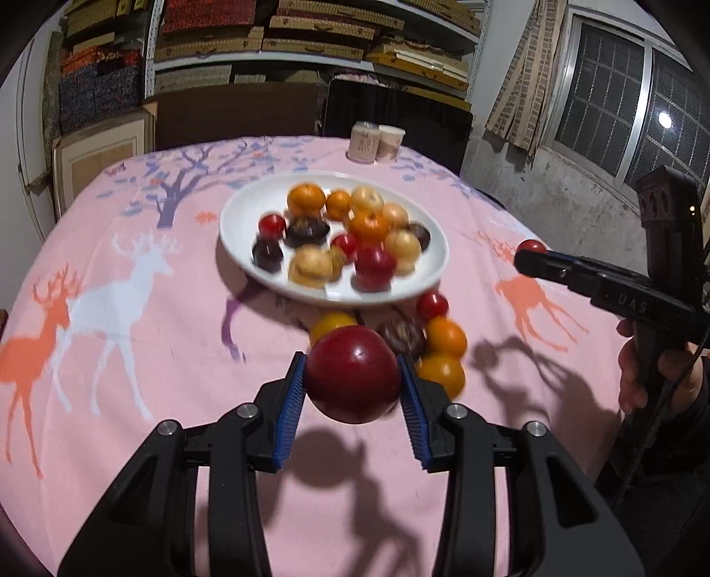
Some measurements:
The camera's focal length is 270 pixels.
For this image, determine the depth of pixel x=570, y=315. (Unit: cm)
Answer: 29.8 cm.
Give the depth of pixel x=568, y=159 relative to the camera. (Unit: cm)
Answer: 104.8 cm.
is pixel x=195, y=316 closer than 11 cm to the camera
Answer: No.
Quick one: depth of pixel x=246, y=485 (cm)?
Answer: 4.8 cm.
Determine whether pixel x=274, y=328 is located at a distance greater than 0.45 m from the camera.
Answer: No.
